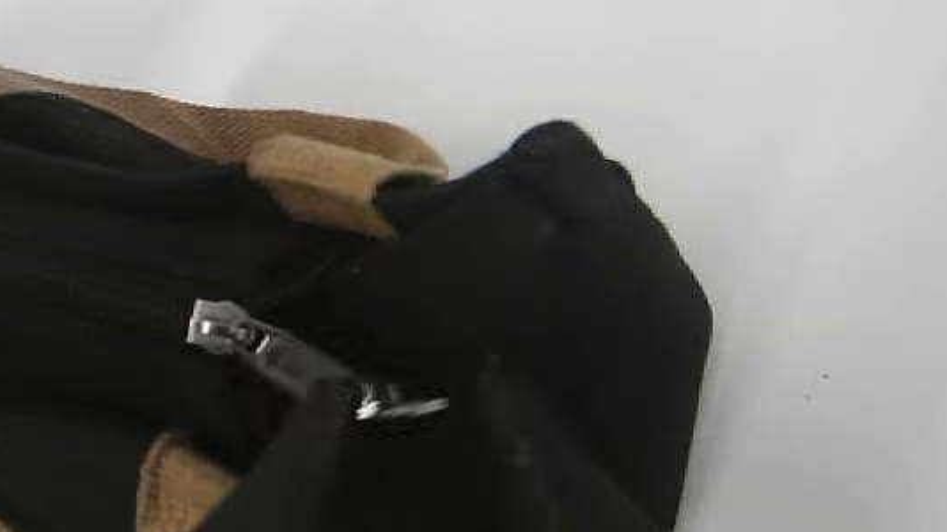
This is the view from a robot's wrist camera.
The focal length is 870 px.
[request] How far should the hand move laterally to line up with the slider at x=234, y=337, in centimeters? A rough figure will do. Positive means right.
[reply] -3
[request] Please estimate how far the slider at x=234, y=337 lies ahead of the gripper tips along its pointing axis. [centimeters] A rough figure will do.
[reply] 2
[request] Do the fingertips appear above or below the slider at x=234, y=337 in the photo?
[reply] below
